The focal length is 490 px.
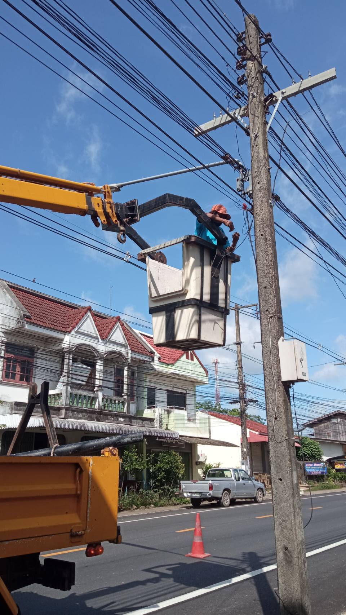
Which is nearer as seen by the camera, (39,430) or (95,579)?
(95,579)

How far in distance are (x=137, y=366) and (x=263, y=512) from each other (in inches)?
399

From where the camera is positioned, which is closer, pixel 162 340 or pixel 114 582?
pixel 162 340

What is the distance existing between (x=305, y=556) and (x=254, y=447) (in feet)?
112

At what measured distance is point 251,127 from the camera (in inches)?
263

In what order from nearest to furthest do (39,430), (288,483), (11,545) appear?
(11,545)
(288,483)
(39,430)

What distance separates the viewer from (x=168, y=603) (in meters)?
6.20

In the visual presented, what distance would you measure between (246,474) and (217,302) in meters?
19.7

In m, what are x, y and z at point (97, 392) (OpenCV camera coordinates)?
(-3.30, 3.70, 21.31)

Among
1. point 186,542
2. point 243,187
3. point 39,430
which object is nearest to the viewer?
point 243,187

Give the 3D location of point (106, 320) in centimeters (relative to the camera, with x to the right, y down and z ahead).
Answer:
(-327, 63, 2392)

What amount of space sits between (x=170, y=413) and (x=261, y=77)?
68.9ft

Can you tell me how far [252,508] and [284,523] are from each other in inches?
618

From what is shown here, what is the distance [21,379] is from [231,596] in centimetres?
1476

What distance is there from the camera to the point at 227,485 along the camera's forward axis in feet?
69.5

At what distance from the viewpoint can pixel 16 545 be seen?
130 inches

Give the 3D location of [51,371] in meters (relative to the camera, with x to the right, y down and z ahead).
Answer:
(-5.09, 2.69, 20.50)

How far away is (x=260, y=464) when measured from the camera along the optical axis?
3797 cm

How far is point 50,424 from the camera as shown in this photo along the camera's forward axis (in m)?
4.76

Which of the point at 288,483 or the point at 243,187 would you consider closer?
the point at 288,483

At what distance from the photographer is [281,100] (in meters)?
8.15

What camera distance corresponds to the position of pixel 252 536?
11.6 meters

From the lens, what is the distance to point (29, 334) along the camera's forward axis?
19.8m
